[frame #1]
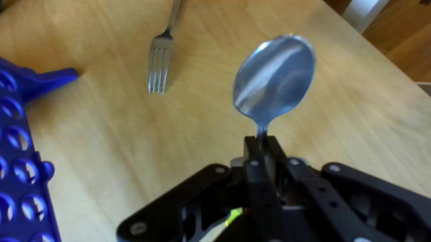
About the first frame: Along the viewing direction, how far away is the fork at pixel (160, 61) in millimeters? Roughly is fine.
310 mm

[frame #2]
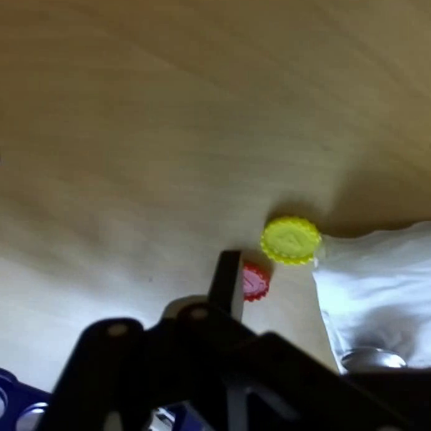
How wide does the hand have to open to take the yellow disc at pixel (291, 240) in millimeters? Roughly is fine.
32 mm

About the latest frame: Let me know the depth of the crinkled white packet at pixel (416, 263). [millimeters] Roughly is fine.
244 mm

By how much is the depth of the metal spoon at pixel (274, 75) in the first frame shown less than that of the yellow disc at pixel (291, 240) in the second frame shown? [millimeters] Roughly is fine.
106 mm

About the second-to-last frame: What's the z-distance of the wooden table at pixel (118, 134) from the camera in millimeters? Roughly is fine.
304 mm

